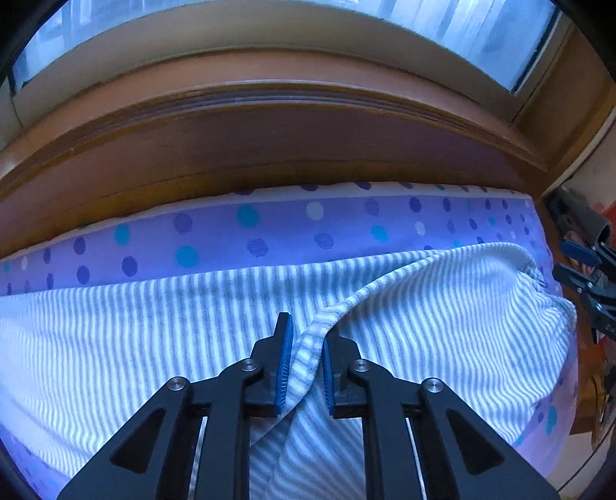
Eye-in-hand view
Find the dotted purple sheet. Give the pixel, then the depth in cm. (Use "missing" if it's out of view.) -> (269, 226), 15 cm
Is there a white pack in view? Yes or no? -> No.
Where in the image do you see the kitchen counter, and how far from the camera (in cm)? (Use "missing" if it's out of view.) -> missing
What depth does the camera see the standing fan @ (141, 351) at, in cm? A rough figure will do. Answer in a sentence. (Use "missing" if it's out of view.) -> missing
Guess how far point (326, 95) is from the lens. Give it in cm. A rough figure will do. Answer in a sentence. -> It's about 12 cm away.
